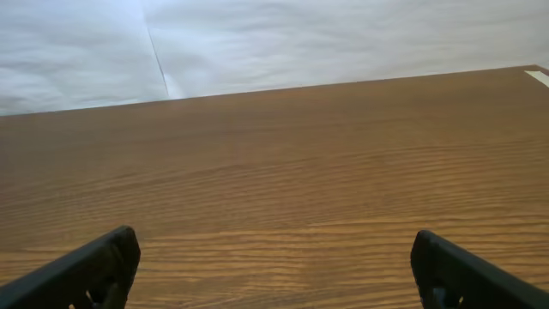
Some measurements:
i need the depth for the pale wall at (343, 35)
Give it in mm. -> It's 561 millimeters away.
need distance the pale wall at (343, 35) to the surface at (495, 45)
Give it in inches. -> About 12.8 inches apart.
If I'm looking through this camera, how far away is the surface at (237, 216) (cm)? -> 33.0 centimeters, roughly.
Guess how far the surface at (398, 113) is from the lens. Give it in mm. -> Maybe 495 millimeters.
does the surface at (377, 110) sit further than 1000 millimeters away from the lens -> nope
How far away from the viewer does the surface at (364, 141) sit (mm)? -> It's 435 millimeters away.
